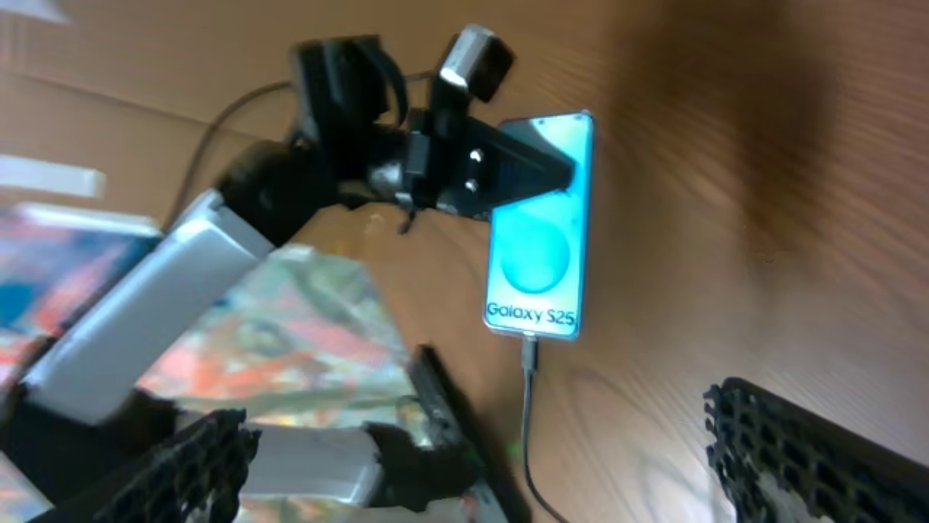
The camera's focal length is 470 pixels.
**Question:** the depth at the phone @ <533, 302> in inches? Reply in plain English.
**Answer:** The distance from the camera to the phone @ <533, 302> is 11.9 in.

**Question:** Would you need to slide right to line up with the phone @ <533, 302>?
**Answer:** Yes

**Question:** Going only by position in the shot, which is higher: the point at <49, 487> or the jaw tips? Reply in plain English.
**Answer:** The jaw tips are higher in the shot.

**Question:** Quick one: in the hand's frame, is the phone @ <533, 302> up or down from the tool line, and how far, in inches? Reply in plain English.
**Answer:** The up/down offset of the phone @ <533, 302> from the tool axis, in the end effector's frame, is 3.1 in down.

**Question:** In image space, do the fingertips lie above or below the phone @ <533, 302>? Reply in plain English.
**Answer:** In the frame, the fingertips are below the phone @ <533, 302>.

